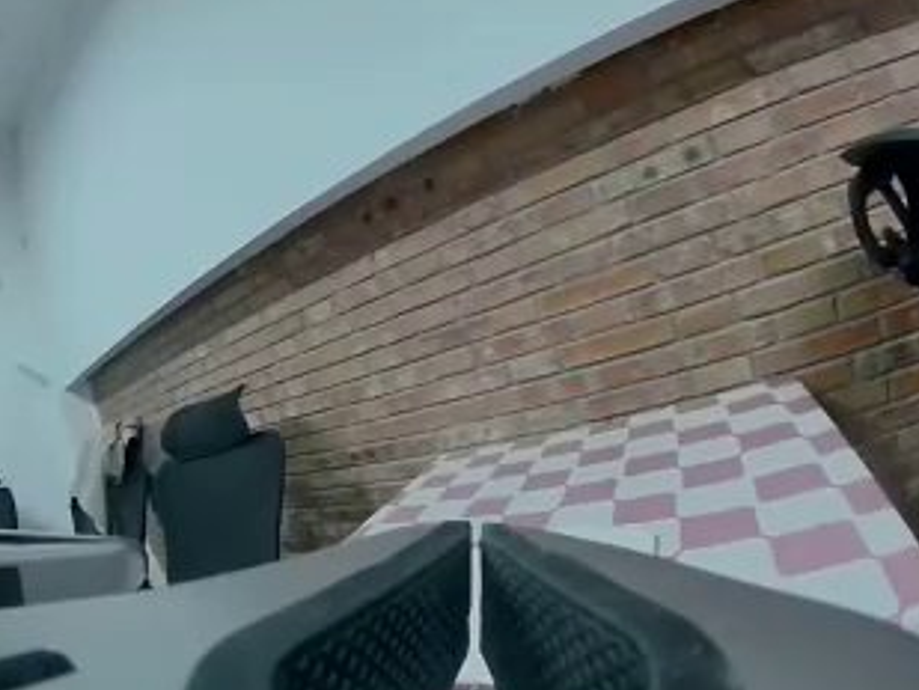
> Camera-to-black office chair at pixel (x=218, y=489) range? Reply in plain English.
Roughly 1.054 m.
